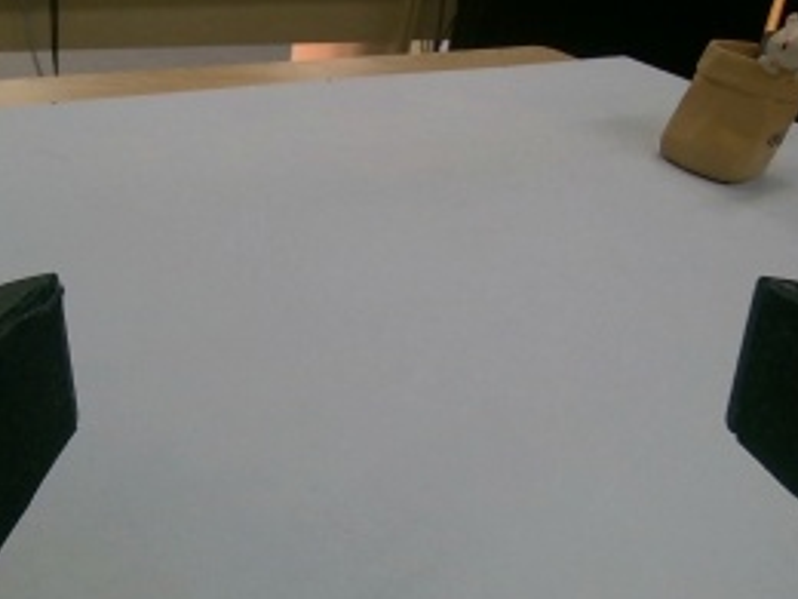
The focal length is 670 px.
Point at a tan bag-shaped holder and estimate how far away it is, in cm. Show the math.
Pixel: (741, 105)
Opposite edges: (691, 85), (783, 134)
Apparent size = √((783 − 691)² + (134 − 85)²) = 104 px
Physical size ≈ 6.6 cm
Distance from the camera = focal length × physical size ÷ apparent size = 670 × 6.6 ÷ 104 = 42.5 cm
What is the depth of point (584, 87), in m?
0.584
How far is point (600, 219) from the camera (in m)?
0.372
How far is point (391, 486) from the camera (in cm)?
19.5
